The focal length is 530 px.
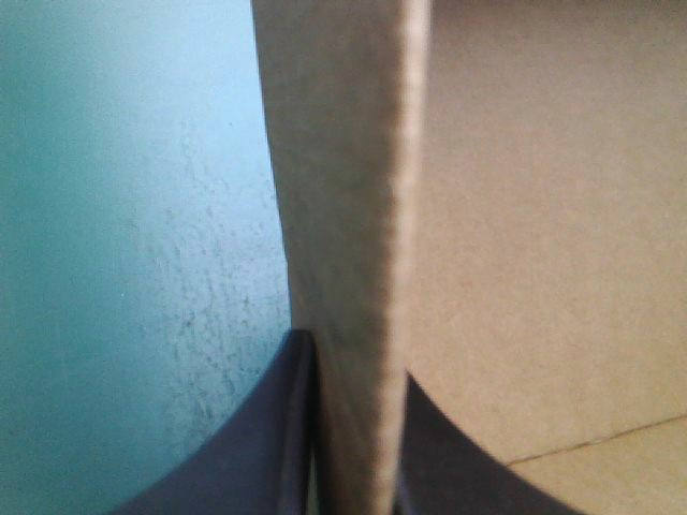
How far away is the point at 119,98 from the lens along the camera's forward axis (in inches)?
16.50

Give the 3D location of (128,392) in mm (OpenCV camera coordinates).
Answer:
(-130, 99, 330)

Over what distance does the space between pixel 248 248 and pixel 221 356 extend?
0.080 meters

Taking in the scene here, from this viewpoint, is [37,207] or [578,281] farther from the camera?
[37,207]

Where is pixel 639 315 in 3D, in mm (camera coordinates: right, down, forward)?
(112, 32, 200)

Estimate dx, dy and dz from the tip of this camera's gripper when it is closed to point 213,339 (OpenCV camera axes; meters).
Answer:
(-0.085, 0.041, 0.234)

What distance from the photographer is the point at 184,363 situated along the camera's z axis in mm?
344

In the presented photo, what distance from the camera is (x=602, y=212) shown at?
190 millimetres

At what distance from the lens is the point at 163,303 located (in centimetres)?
35.7

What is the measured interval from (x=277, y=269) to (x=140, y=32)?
24.0cm

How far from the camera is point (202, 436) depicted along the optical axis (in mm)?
328

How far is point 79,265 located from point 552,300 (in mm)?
299

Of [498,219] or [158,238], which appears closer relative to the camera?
[498,219]

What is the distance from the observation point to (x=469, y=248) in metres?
0.178

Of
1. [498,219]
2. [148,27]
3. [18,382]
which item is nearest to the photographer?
[498,219]

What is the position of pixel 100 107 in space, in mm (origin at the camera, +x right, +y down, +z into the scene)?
(-184, -95, 412)

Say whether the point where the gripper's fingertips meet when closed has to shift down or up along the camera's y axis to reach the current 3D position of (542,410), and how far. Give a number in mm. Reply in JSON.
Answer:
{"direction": "down", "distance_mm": 34}

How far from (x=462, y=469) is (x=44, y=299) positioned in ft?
1.124

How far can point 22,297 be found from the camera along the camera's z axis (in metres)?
0.340

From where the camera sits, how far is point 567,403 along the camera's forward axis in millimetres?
197

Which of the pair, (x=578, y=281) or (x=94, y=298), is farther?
(x=94, y=298)

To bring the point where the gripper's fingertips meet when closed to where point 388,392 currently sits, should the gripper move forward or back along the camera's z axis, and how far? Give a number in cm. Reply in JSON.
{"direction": "back", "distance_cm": 4.1}

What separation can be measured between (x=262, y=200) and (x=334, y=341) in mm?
325

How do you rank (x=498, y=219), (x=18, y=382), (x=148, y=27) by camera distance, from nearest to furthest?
(x=498, y=219) < (x=18, y=382) < (x=148, y=27)

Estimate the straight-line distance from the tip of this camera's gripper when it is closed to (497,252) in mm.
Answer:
84

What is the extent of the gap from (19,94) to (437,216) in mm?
369

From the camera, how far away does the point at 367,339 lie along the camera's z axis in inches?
2.90
